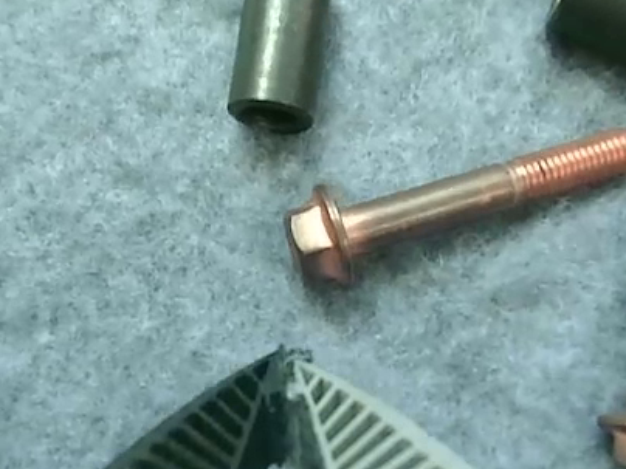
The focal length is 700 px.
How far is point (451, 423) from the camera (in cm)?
14.1
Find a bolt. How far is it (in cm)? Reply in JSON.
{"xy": [453, 206], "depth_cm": 13.8}
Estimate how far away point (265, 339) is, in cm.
14.3
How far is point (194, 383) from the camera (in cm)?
14.2
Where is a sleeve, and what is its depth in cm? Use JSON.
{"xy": [284, 34], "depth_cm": 13.7}
